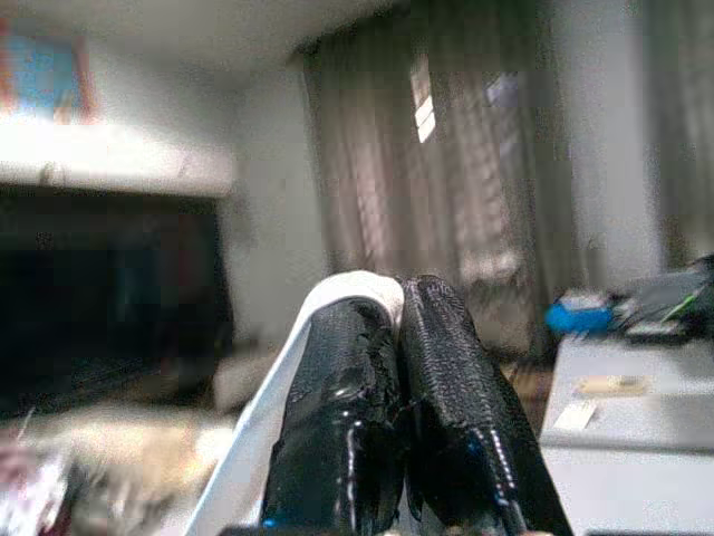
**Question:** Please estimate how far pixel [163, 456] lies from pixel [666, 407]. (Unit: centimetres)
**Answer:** 96.4 centimetres

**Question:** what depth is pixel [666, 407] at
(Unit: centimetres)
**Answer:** 86.2 centimetres

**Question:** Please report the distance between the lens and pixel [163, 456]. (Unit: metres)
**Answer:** 0.851 metres

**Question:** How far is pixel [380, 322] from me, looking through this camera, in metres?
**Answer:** 0.078 metres

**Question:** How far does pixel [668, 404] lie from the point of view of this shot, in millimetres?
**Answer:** 870 millimetres

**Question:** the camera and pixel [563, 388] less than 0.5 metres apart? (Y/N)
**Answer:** N

